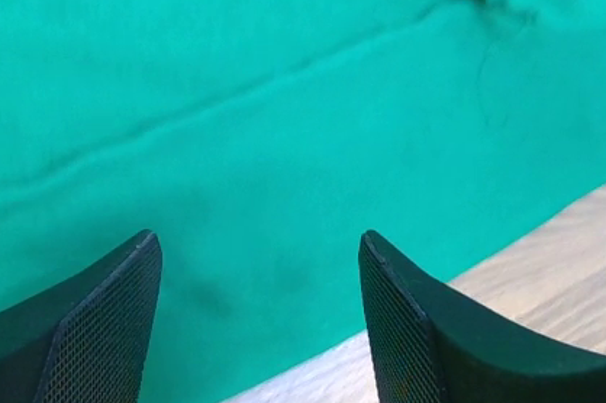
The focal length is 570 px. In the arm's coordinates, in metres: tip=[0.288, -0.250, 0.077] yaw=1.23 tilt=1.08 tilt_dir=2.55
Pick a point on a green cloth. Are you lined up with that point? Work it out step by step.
Green cloth: at (266, 39)
Going straight down, the gripper lands at: (193, 249)
Error right in the picture ≈ 0.028 m
Error up in the picture ≈ 0.081 m
Picture right, in the arm's axes = (cos(yaw), sin(yaw)) = (cos(1.23), sin(1.23)) = (0.334, 0.942)
Picture up, in the arm's axes = (-sin(yaw), cos(yaw)) = (-0.942, 0.334)
Move = error right × picture right + error up × picture up = 0.028 × (0.334, 0.942) + 0.081 × (-0.942, 0.334) = (-0.067, 0.053) m
Target = tip + move = (0.288, -0.250) + (-0.067, 0.053) = (0.221, -0.197) m
Length of the move = √((-0.067)² + 0.053²) = 0.085 m
Lined up (within 0.02 m)? 0.085 ≥ 0.02, so no
